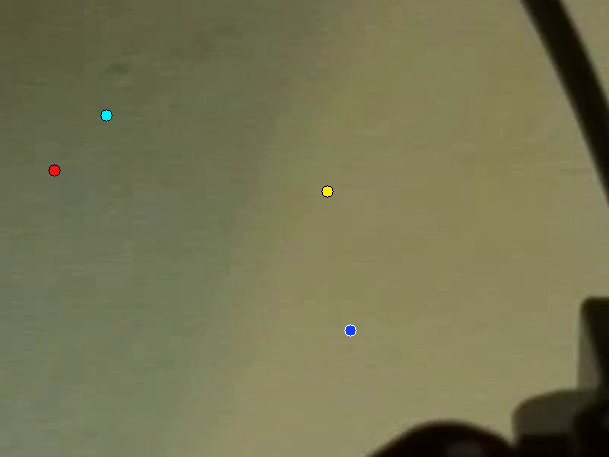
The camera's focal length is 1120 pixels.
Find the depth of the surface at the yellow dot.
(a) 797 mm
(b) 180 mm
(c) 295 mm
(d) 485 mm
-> (c)
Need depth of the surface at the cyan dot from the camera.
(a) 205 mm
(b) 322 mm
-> (b)
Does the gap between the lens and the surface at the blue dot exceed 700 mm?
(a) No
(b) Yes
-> (a)
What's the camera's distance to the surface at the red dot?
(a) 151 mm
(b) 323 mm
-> (b)
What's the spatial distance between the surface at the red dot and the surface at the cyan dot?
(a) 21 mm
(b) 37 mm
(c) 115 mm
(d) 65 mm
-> (a)
